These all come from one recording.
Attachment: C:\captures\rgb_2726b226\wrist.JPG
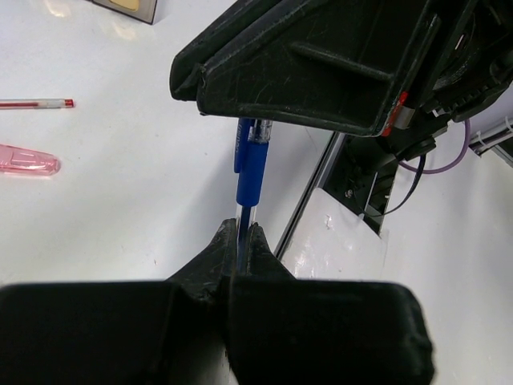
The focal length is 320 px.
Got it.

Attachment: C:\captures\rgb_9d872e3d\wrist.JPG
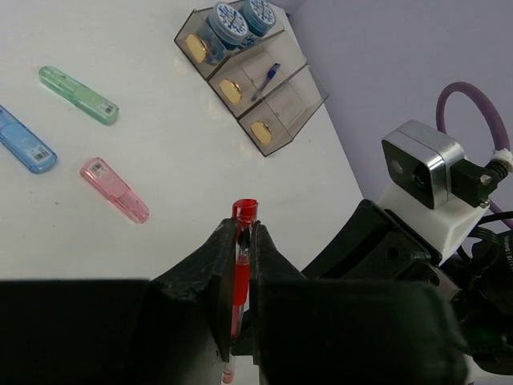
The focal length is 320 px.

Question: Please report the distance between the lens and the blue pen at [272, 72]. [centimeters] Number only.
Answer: 62.8

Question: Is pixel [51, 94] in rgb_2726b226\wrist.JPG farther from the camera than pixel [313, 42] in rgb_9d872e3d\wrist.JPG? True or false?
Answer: False

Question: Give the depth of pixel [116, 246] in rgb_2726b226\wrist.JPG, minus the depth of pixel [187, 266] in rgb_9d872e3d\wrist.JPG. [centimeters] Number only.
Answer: 22.0

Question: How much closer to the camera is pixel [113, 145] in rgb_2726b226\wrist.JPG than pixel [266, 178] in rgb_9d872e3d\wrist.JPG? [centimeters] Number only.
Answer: 17.2

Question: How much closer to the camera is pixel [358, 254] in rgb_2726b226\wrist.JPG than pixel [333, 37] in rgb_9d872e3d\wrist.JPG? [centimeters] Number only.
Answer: 31.3

